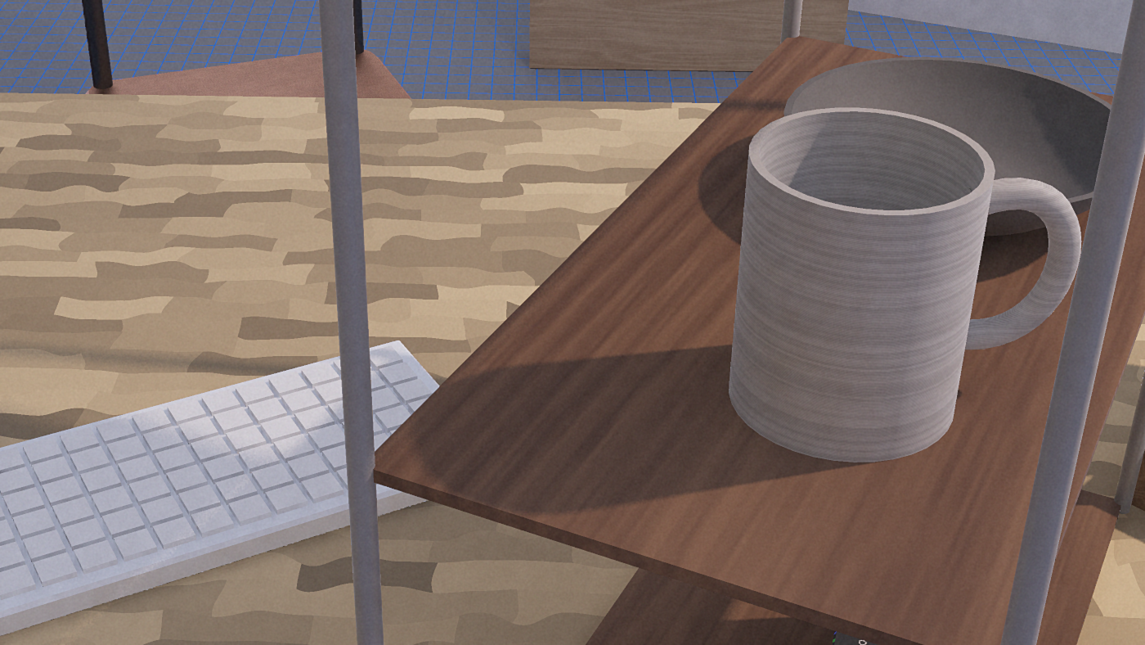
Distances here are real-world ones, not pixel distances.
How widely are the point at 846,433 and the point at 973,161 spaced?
0.092 meters

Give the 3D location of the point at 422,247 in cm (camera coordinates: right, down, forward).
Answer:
(-9.6, -4.8, 108.3)

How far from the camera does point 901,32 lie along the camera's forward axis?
393.8 cm

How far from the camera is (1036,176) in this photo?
685mm

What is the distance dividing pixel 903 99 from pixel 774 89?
0.069 meters

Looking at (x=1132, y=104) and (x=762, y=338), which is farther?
(x=762, y=338)

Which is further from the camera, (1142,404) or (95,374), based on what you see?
(95,374)

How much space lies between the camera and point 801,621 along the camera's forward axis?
0.779m

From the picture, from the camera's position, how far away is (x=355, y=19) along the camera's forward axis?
2546 mm

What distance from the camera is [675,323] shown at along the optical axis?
0.589 meters

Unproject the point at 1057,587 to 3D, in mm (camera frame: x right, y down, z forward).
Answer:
(232, 126, 804)

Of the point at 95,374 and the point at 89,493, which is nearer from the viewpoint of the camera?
the point at 89,493

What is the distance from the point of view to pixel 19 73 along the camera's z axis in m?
3.624

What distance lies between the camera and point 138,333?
3.241ft

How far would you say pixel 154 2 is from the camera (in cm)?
399.3

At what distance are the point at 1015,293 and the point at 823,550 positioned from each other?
173mm

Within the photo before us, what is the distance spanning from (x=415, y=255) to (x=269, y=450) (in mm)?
243

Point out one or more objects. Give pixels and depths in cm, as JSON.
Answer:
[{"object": "mug", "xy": [873, 281], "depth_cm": 48.8}]
